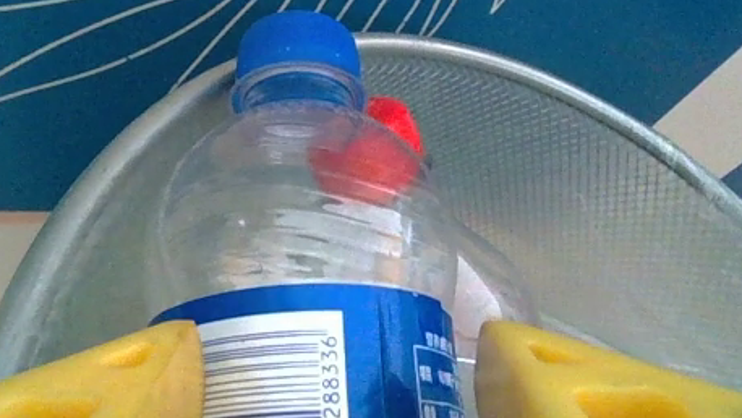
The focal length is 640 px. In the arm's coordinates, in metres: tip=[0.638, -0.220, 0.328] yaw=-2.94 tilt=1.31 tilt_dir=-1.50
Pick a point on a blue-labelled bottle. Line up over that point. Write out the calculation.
Blue-labelled bottle: pixel (308, 245)
Where the gripper would land: (333, 363)
Offset right in the picture ≈ -0.005 m
Offset up in the picture ≈ 0.018 m
Picture right, in the arm's axes = (cos(yaw), sin(yaw)) = (cos(-2.94), sin(-2.94)) = (-0.980, -0.200)
Picture up, in the arm's axes = (-sin(yaw), cos(yaw)) = (0.200, -0.980)
Move = offset right * picture right + offset up * picture up = -0.005 * (-0.980, -0.200) + 0.018 * (0.200, -0.980) = (0.009, -0.017) m
Target = tip + move = (0.638, -0.220) + (0.009, -0.017) = (0.647, -0.237) m
Distance to move = sqrt(0.009^2 + (-0.017)^2) = 0.019 m
Lined up to begin with (within 0.02 m)? 0.019 < 0.02, so yes
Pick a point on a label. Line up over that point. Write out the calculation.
Label: pixel (334, 402)
Where the gripper would land: (333, 363)
Offset right in the picture ≈ 0.001 m
Offset up in the picture ≈ -0.004 m
Picture right, in the arm's axes = (cos(yaw), sin(yaw)) = (cos(-2.94), sin(-2.94)) = (-0.980, -0.200)
Picture up, in the arm's axes = (-sin(yaw), cos(yaw)) = (0.200, -0.980)
Move = offset right * picture right + offset up * picture up = 0.001 * (-0.980, -0.200) + (-0.004) * (0.200, -0.980) = (-0.002, 0.004) m
Target = tip + move = (0.638, -0.220) + (-0.002, 0.004) = (0.636, -0.216) m
Distance to move = sqrt((-0.002)^2 + 0.004^2) = 0.004 m
Lined up to begin with (within 0.02 m)? 0.004 < 0.02, so yes
